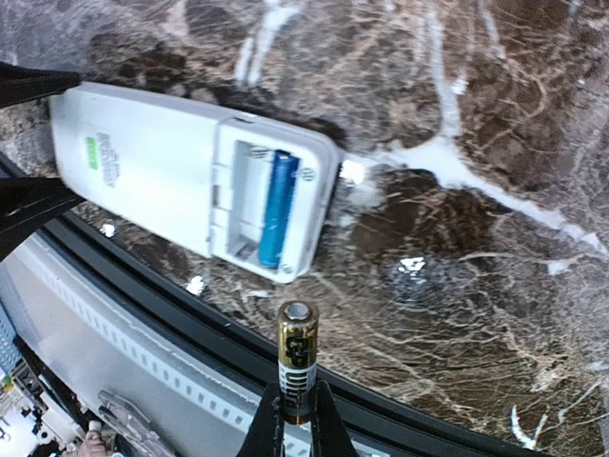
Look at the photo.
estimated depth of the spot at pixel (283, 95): 9.9 cm.
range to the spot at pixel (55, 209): 13.2 cm.
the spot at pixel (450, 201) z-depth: 9.4 cm.
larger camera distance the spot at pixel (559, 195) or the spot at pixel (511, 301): The spot at pixel (511, 301).
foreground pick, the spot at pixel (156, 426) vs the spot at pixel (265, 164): The spot at pixel (265, 164).
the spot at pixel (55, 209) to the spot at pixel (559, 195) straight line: 20.8 cm.
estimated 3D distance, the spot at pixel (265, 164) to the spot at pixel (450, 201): 5.9 cm.
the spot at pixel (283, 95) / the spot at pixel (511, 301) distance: 10.8 cm.
